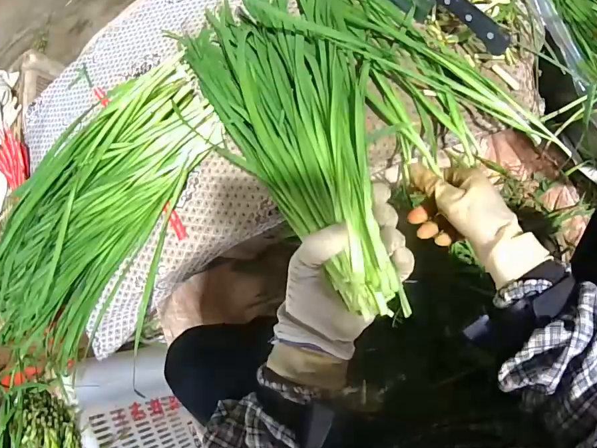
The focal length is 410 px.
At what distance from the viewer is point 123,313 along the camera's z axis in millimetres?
506

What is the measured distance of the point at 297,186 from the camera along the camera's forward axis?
0.37 metres

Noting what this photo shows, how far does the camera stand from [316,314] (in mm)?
339

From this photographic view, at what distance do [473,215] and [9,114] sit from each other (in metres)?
0.81

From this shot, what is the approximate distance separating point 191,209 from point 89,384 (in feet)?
1.18

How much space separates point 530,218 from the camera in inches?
25.57

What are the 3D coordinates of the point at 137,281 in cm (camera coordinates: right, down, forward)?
(-19.9, 6.6, 47.0)

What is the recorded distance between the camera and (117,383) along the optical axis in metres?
0.61

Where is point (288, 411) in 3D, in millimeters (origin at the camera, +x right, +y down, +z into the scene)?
(-12, 161, 330)

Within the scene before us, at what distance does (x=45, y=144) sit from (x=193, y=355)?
1.516 ft

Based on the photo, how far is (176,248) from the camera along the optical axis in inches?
17.92

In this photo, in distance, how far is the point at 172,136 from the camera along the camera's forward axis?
0.45 metres

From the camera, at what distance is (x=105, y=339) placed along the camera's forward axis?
0.51 metres

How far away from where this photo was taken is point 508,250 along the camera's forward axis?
1.008ft

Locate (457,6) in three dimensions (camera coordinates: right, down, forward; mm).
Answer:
(161, -241, 375)
